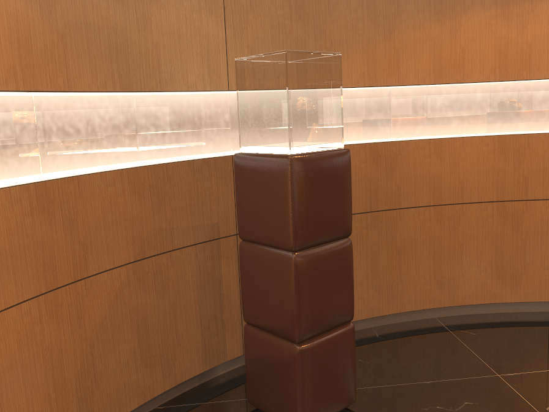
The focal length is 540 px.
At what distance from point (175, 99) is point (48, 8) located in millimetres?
862

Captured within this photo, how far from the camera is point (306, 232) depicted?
2.74 metres

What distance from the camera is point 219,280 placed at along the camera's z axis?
348cm

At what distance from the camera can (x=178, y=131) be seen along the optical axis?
3.16m

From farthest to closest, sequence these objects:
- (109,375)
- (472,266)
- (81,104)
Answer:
(472,266) → (109,375) → (81,104)

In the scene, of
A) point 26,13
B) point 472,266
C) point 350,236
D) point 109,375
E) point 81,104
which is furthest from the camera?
point 472,266

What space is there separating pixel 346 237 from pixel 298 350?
2.16 ft

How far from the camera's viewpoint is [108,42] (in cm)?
275

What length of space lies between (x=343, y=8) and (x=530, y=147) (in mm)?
1805

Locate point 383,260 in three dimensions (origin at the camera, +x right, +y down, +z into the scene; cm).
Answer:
(83, 42, 419)

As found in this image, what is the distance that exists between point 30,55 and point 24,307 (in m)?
1.12

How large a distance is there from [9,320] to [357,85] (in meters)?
2.70

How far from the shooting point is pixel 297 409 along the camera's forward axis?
9.40 feet

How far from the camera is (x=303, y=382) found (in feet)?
9.32

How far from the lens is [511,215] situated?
4.30 meters

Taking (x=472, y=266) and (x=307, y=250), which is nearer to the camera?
(x=307, y=250)

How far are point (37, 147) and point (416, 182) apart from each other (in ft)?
9.06

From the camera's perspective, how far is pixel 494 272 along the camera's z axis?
4.38 metres

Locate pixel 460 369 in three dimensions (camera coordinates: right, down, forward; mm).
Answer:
(1206, 1062, 3573)

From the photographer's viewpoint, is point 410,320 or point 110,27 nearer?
point 110,27

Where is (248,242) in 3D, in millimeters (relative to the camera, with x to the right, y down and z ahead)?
(-146, 200, 3004)

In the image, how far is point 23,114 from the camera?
237 cm

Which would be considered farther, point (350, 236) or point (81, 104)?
point (350, 236)
